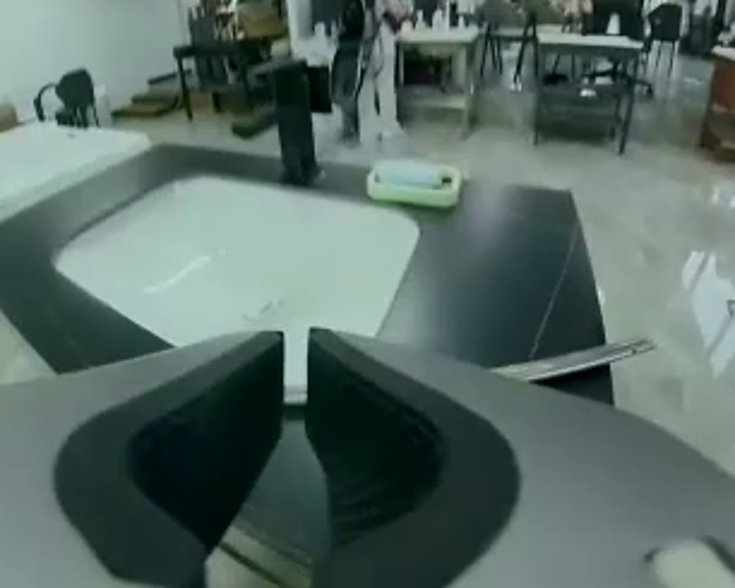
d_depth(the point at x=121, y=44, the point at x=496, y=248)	3.00 metres
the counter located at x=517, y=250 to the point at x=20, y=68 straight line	5.19 metres
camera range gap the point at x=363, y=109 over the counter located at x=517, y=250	2.13 metres
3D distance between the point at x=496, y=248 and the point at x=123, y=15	5.68 metres
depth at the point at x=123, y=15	3.20 metres
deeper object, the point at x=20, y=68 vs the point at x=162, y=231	The point at x=20, y=68
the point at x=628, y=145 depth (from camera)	2.37 metres
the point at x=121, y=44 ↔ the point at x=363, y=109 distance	3.95 metres
